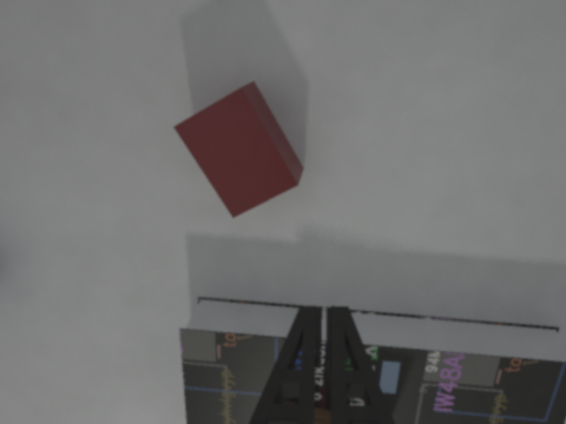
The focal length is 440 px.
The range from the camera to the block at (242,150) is 7.6 inches.
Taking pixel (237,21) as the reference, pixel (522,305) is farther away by 1.3 inches.
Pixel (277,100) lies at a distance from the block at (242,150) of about 1.3 inches.
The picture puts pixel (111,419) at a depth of 12.0 inches.
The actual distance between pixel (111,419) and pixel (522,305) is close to 10.6 inches.
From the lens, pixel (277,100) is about 8.3 inches away.
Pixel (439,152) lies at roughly 8.2 inches from the camera.
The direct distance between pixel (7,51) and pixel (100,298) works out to 5.4 inches.
